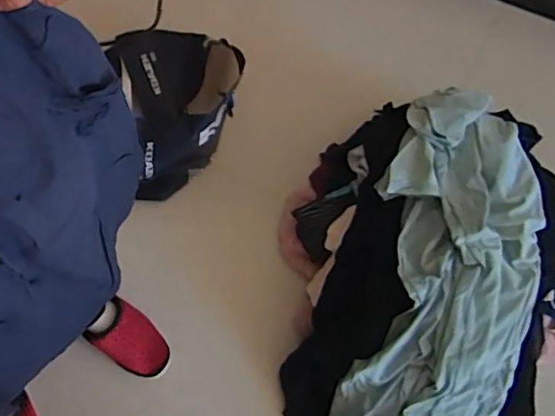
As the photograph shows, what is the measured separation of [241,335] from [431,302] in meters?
0.36

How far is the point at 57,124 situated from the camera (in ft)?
1.66

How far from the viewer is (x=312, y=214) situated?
3.612 feet

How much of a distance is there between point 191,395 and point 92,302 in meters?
0.28

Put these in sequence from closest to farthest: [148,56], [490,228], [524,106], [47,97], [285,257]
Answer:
[47,97] → [490,228] → [285,257] → [148,56] → [524,106]

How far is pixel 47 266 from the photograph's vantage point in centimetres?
64.4

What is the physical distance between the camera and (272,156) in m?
1.73

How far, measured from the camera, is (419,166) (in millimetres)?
953

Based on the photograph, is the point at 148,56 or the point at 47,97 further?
the point at 148,56

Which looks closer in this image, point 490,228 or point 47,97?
point 47,97

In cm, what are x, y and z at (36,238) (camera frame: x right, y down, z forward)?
(-26.3, 3.4, 58.0)

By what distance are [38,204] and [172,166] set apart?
0.65 metres

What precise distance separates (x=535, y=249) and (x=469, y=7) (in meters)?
0.87

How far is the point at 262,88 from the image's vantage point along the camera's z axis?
179.0 cm

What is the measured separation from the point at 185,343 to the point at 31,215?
1.926 ft

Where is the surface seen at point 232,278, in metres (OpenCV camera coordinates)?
(-0.096, 0.144, 1.138)

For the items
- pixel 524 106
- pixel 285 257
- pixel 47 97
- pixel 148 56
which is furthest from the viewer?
pixel 524 106

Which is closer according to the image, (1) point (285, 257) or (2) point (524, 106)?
(1) point (285, 257)

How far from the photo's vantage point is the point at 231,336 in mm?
1083

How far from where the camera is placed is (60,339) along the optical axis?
0.85 meters

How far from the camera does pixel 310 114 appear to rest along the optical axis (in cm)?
175.8

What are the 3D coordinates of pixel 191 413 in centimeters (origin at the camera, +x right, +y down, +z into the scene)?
(-16.1, 37.8, 101.6)

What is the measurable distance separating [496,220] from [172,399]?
0.63 m
